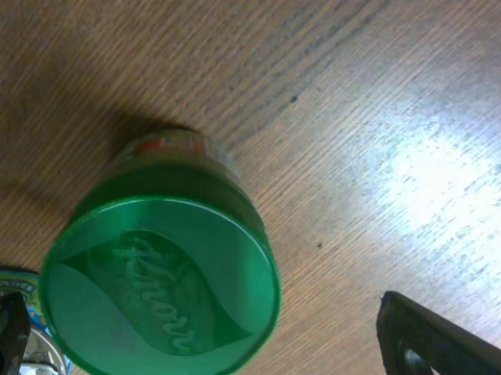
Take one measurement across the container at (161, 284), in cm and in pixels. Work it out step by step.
Actual size ≈ 5.8 cm
Edge pixels: (49, 252), (270, 252)
Apparent size = 270 - 49 = 221 px
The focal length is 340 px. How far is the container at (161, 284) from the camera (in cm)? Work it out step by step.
Distance from the camera = focal length * actual size / apparent size = 340 * 5.8 / 221 = 8.9 cm
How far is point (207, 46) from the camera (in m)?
0.147
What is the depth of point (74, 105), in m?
0.154
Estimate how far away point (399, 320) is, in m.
0.084
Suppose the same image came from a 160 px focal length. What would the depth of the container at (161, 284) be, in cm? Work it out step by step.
Distance from the camera = focal length * actual size / apparent size = 160 * 5.8 / 221 = 4.2 cm
